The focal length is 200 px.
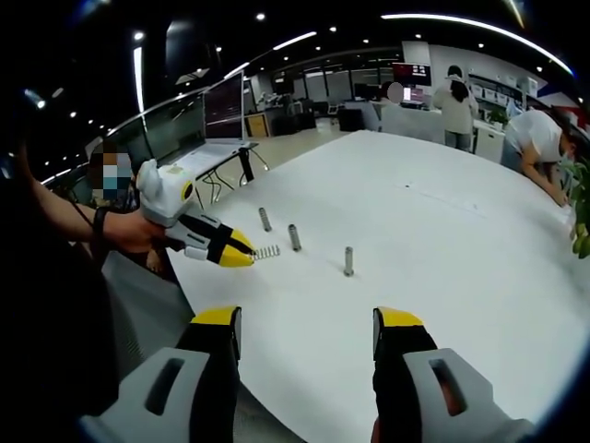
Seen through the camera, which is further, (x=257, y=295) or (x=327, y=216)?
(x=327, y=216)

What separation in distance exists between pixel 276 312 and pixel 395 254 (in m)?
0.228

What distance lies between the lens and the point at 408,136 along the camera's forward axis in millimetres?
1018

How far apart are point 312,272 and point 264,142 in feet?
15.638

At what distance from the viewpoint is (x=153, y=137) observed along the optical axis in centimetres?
402.2

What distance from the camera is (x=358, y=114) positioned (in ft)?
12.773

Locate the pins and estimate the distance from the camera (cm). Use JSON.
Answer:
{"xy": [349, 261], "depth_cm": 28.6}

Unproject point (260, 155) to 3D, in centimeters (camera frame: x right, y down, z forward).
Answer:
(-83.9, -139.3, 365.0)

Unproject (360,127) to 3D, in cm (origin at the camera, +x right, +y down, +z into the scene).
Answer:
(136.8, -229.4, 403.8)

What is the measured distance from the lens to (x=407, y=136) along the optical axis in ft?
3.364

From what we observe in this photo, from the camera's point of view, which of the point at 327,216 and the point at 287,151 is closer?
the point at 327,216

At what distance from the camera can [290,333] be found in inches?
9.60

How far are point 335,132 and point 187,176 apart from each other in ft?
15.286

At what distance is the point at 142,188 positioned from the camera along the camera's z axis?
0.168 metres

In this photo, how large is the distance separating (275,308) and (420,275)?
0.243m

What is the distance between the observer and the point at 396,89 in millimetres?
1851

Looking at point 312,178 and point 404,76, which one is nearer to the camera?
point 312,178

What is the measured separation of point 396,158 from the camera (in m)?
0.667
